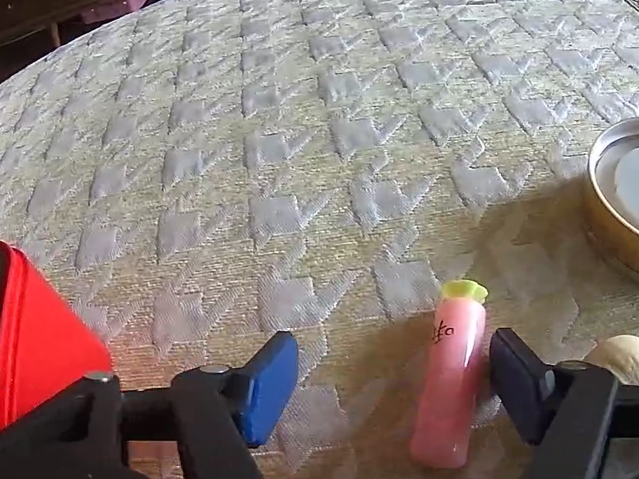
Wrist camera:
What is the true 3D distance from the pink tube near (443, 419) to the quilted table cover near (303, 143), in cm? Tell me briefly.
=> Around 15.1cm.
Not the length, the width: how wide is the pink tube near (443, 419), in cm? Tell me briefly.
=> About 1.6cm across.
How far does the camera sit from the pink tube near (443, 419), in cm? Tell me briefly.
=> The pink tube near (443, 419) sits about 13.8cm away.
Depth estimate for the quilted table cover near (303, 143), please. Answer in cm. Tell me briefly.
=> 24.5cm from the camera.
